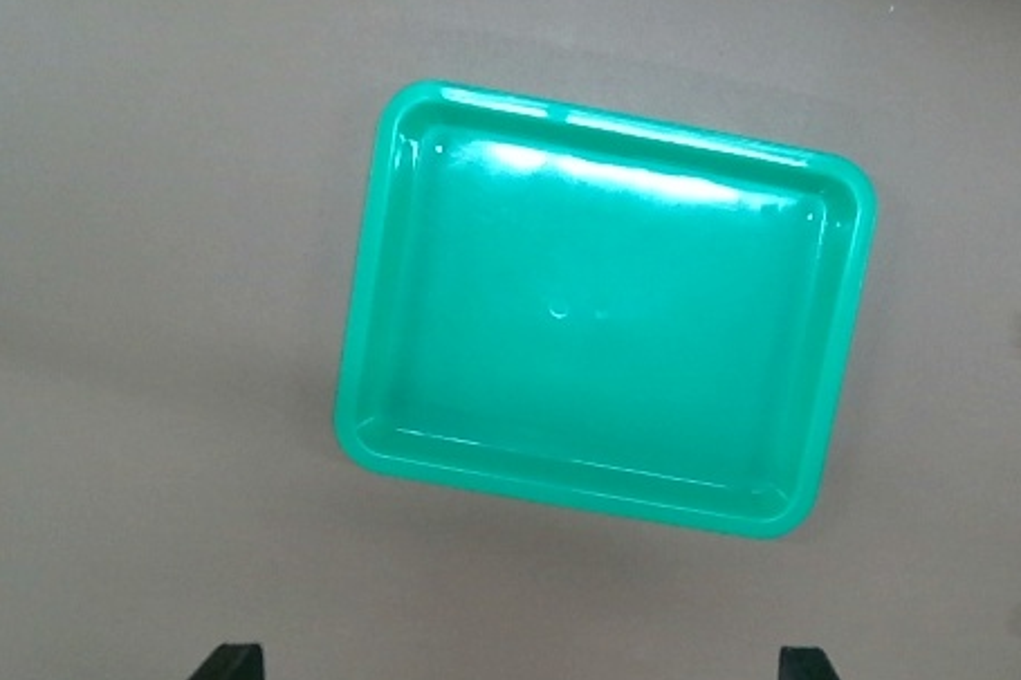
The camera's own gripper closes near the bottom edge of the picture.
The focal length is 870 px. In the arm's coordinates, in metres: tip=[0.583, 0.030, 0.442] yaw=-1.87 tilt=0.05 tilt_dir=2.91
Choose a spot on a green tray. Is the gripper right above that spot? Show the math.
Green tray: at (595, 497)
Spot straight below the gripper: (562, 340)
Error right in the image ≈ 0.020 m
Error up in the image ≈ -0.104 m
Image right, in the arm's axes = (cos(yaw), sin(yaw)) = (cos(-1.87), sin(-1.87)) = (-0.295, -0.956)
Image up, in the arm's axes = (-sin(yaw), cos(yaw)) = (0.956, -0.295)
Move = error right × image right + error up × image up = 0.020 × (-0.295, -0.956) + (-0.104) × (0.956, -0.295) = (-0.105, 0.012) m
Target = tip + move = (0.583, 0.030) + (-0.105, 0.012) = (0.478, 0.042) m
Length of the move = √((-0.105)² + 0.012²) = 0.106 m
Lined up (within 0.02 m)? 0.106 ≥ 0.02, so no
